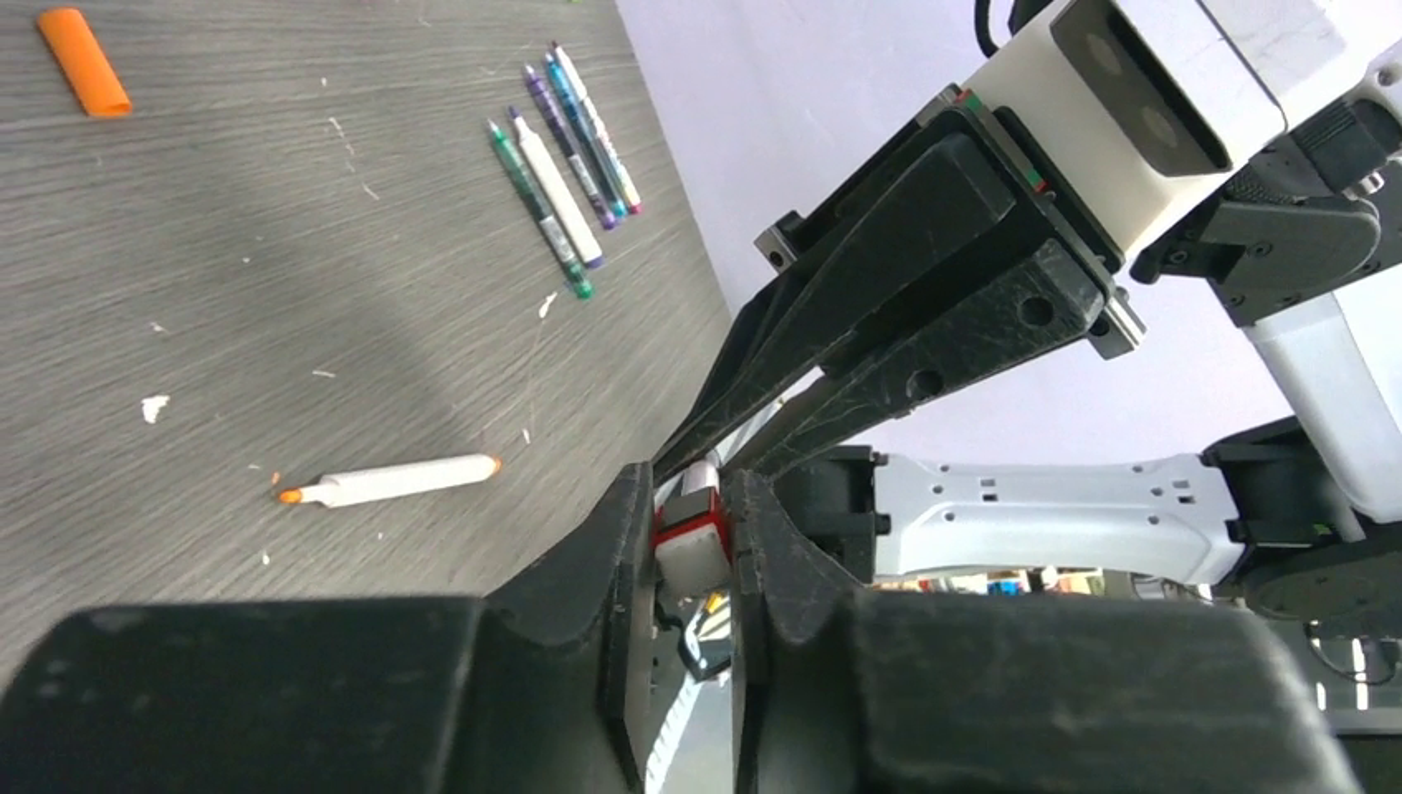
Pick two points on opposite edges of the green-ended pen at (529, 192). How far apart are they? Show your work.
Actual size ≈ 12.0 cm
Opposite edges: (489, 120), (588, 296)
Size in pixels = √((588 - 489)² + (296 - 120)²) = 202 px
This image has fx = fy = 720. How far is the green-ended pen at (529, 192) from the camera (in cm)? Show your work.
Depth = focal length · actual size / size in pixels = 720 · 12.0 / 202 = 42.8 cm
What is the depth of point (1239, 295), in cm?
24.2
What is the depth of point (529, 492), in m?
0.388
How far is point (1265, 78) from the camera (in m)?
0.121
